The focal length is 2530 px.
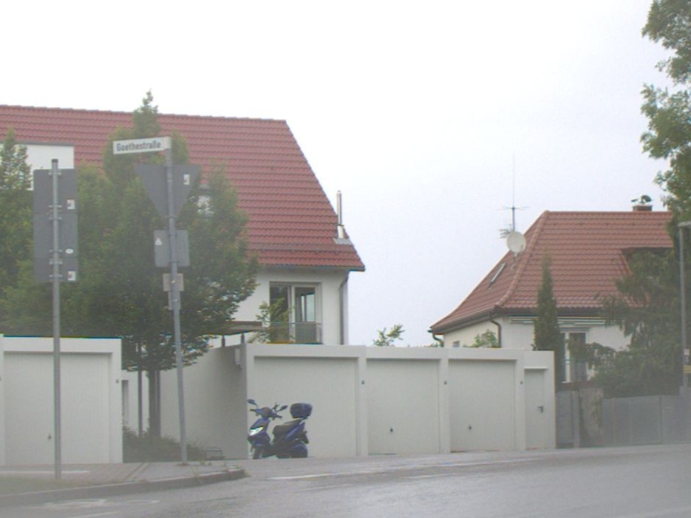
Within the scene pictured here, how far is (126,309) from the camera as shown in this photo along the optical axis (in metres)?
52.1

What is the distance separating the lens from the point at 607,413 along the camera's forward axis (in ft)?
244

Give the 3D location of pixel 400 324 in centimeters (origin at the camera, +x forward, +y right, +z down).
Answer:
(6416, 139, 164)

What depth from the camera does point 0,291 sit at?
5971 centimetres

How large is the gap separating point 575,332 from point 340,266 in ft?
27.3

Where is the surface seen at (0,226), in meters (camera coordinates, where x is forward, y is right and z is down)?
(60.38, -8.26, -0.77)

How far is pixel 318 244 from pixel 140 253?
64.9 feet

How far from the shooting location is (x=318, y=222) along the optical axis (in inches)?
2840

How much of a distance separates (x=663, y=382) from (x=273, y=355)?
19.8 metres

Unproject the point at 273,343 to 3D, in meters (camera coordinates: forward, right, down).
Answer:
(56.75, -1.63, 1.89)

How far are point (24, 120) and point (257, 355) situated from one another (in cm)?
1754

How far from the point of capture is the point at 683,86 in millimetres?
45974

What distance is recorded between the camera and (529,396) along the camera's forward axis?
208 ft

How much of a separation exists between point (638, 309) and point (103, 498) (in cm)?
5368

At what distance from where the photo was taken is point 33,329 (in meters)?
50.0

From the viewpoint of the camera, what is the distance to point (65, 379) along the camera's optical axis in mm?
50313

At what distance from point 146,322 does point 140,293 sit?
0.60 meters

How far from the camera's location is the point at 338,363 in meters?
57.5
